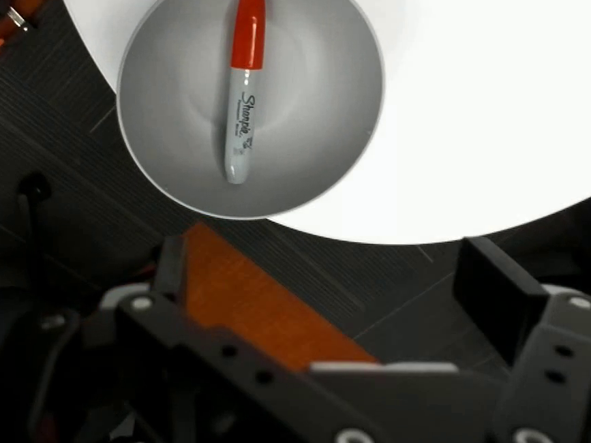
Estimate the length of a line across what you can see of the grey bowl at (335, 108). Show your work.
True span ≈ 16.8 cm
Opposite edges: (134, 161), (364, 20)
Span in the image = √((364 - 134)² + (161 - 20)²) = 270 px
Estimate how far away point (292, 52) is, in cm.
36.1
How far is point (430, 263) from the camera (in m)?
1.457
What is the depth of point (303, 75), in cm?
37.0
